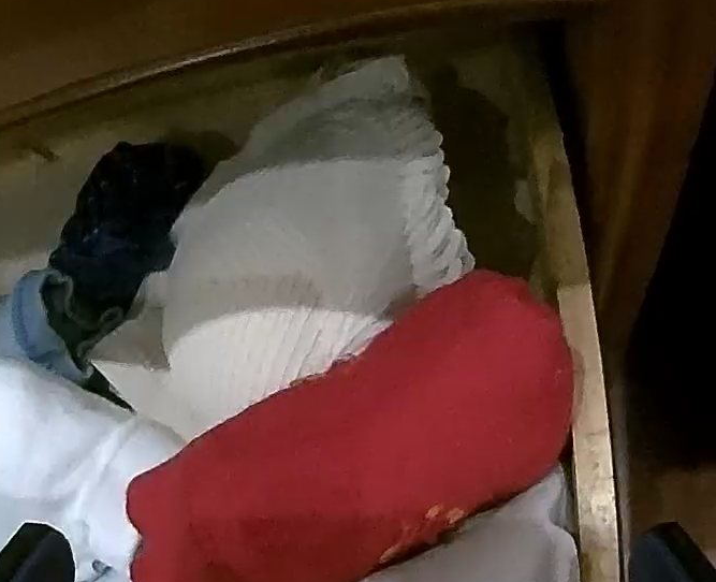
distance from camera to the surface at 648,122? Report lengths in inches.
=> 6.6 in
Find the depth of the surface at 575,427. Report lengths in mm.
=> 163 mm
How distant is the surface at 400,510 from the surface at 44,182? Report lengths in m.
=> 0.297 m
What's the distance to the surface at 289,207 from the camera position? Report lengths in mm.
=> 213 mm
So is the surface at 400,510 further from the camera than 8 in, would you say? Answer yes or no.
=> no
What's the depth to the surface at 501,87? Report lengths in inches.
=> 11.2 in
